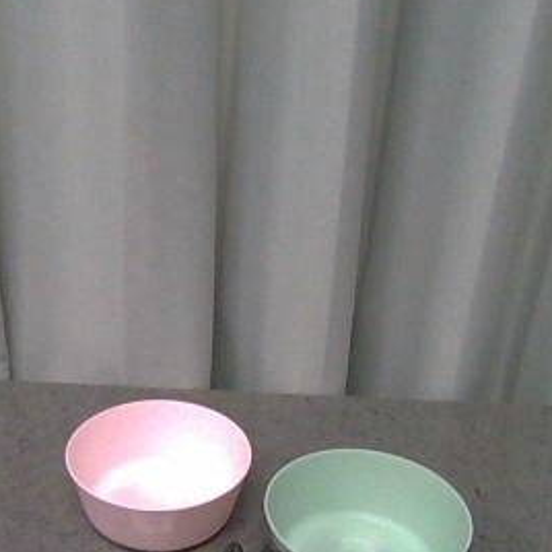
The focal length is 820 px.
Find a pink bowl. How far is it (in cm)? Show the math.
Pixel: (157, 468)
Edge pixels: (71, 475), (246, 475)
Apparent size = 246 - 71 = 175 px
True size ~ 11.3 cm
Depth = focal length * true size / apparent size = 820 * 11.3 / 175 = 52.9 cm
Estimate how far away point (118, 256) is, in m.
0.628
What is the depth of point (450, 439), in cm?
62.3
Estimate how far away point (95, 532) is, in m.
0.529
